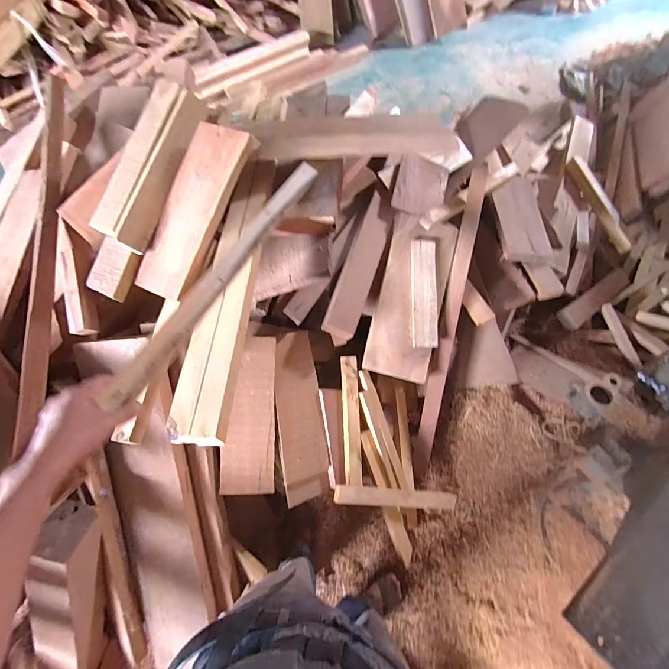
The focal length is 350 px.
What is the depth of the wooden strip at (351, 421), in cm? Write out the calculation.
Edge pixels: (348, 356), (354, 486)
True size ≈ 41.3 cm
Size in the image = sqrt((354 - 348)^2 + (486 - 356)^2) = 130 px
Depth = focal length * true size / size in the image = 350 * 41.3 / 130 = 111.2 cm
